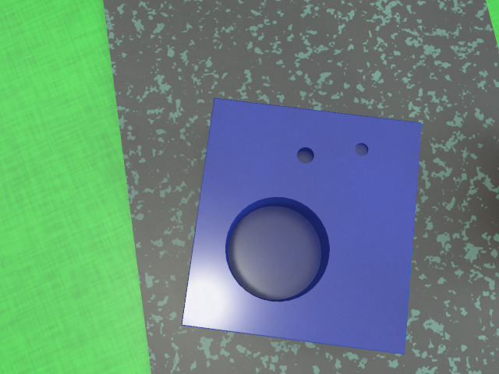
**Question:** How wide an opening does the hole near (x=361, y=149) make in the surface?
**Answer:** ~0.007 m.

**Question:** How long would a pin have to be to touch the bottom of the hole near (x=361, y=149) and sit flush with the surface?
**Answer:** ~0.003 m.

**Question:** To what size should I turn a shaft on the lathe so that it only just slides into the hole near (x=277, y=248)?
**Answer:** ~0.051 m.

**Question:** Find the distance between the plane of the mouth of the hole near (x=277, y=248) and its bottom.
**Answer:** ~0.032 m.

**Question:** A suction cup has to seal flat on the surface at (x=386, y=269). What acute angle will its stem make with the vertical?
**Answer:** ~0°.

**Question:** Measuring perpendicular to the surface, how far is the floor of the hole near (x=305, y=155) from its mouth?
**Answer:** ~0.007 m.

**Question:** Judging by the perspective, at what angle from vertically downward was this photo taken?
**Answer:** ~10°.

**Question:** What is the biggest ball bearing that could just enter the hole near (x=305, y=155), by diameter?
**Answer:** ~0.009 m.

